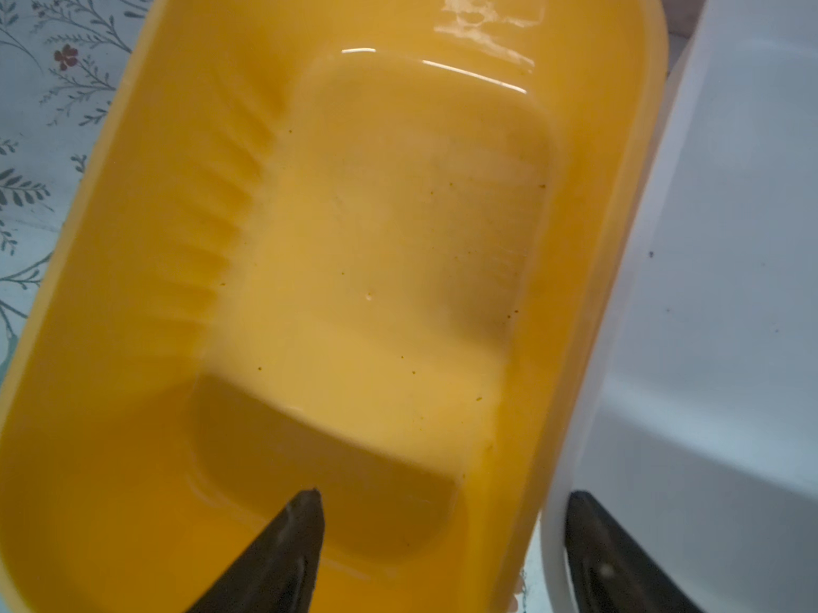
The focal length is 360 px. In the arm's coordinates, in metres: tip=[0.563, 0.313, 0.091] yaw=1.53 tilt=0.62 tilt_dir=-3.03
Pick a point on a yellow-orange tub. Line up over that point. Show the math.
Yellow-orange tub: at (318, 307)
Where the gripper would land: (460, 455)
Gap right in the image ≈ -0.070 m
Gap up in the image ≈ 0.063 m
Image right, in the arm's axes = (cos(yaw), sin(yaw)) = (cos(1.53), sin(1.53)) = (0.041, 0.999)
Image up, in the arm's axes = (-sin(yaw), cos(yaw)) = (-0.999, 0.041)
Move = gap right × image right + gap up × image up = -0.070 × (0.041, 0.999) + 0.063 × (-0.999, 0.041) = (-0.066, -0.067) m
Goal = tip + move = (0.563, 0.313) + (-0.066, -0.067) = (0.497, 0.246) m
Length of the move = √((-0.066)² + (-0.067)²) = 0.094 m
Already lined up (within 0.02 m)? 0.094 ≥ 0.02, so no
